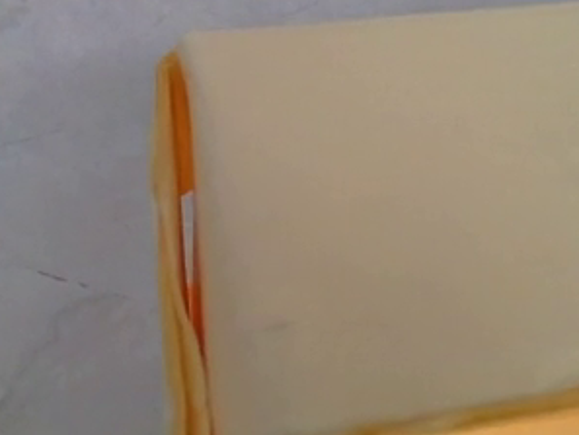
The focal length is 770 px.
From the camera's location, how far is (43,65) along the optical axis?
0.982 feet

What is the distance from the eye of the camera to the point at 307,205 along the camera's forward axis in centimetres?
7.3

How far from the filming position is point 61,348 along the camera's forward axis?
24.0 centimetres

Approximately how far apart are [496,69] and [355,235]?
3.1 centimetres

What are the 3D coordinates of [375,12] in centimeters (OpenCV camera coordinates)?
(3.8, -9.3, 35.5)

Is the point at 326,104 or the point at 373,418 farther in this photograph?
the point at 326,104

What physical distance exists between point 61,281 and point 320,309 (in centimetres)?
20.3

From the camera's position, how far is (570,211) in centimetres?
7.6

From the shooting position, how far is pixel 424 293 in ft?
0.225

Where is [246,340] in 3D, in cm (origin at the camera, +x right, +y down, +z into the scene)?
(-0.4, 1.0, 6.5)

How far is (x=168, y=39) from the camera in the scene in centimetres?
32.1

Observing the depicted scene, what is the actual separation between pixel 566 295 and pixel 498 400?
0.042 ft

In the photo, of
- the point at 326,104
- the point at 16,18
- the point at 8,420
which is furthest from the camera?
the point at 16,18

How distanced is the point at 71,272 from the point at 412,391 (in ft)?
0.689

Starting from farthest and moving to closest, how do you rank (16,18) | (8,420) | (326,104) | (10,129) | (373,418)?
(16,18)
(10,129)
(8,420)
(326,104)
(373,418)

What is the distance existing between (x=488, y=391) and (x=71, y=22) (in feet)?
0.947

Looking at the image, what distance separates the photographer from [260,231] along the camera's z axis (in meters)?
0.071

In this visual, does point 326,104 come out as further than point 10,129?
No

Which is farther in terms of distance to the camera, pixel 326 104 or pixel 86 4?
pixel 86 4

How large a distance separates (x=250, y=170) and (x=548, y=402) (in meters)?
0.034

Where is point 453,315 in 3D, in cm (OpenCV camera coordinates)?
(1.4, 0.8, 6.7)

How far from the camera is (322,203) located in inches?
2.89

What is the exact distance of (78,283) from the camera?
253mm
